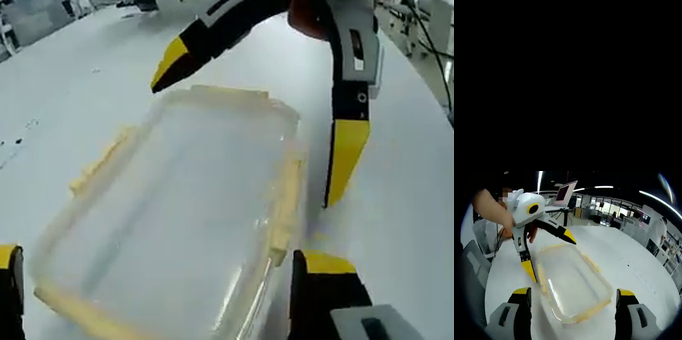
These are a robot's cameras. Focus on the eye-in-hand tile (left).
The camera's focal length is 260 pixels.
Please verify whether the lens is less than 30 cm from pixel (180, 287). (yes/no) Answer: yes
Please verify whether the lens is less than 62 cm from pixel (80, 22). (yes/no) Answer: no
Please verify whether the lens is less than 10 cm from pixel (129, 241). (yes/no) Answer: no
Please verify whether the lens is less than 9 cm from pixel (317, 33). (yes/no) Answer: no
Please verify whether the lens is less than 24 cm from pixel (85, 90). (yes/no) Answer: no
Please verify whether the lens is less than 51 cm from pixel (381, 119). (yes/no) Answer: yes
